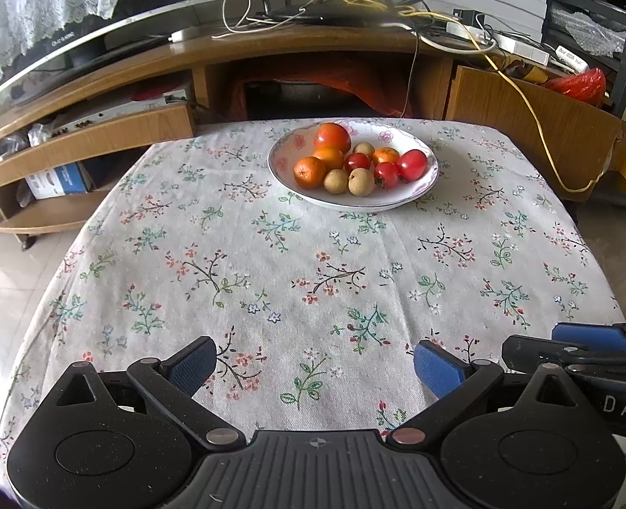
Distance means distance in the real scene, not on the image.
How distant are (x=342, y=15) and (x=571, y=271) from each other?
0.534 meters

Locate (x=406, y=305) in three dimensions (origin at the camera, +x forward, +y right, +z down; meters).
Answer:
(0.238, 0.074, 0.039)

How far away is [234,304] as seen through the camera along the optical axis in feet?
0.790

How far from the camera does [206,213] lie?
0.313 metres

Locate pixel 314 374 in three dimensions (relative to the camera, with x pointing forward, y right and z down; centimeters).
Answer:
(20.2, 0.1, 8.0)

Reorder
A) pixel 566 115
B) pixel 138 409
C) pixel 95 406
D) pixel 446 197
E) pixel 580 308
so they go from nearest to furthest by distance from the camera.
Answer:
pixel 95 406, pixel 138 409, pixel 580 308, pixel 446 197, pixel 566 115

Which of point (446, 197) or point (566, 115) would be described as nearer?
point (446, 197)

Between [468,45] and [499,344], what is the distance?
1.640ft

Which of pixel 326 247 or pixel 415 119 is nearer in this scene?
pixel 326 247

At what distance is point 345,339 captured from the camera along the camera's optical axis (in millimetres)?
220

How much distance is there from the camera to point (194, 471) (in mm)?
48

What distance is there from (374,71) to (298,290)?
1.726ft

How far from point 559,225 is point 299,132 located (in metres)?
0.330

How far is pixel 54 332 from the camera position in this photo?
0.668 feet

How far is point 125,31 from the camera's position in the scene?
0.572 m

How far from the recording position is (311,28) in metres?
0.430

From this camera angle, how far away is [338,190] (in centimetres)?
31.1

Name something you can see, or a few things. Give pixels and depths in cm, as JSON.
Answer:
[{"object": "bowl", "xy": [419, 191], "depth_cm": 29.2}]
